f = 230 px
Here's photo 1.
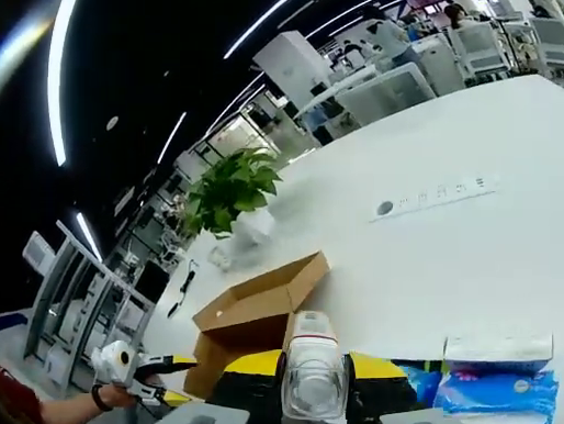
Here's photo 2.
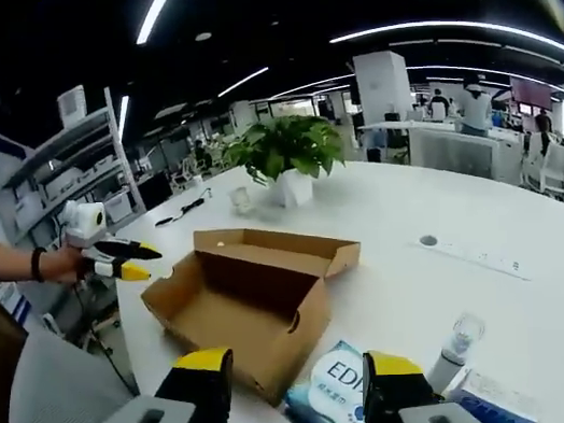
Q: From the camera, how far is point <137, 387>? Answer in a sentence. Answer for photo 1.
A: The photo places point <137, 387> at a depth of 256 mm.
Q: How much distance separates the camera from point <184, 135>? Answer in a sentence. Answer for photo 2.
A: Point <184, 135> has a depth from the camera of 5597 mm.
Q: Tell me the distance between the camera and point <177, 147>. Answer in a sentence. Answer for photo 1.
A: The camera sees point <177, 147> at a depth of 5941 mm.
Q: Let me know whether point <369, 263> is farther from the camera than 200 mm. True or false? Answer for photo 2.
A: True
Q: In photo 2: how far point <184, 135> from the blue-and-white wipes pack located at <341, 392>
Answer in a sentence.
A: The distance separating point <184, 135> and the blue-and-white wipes pack located at <341, 392> is roughly 6498 mm.
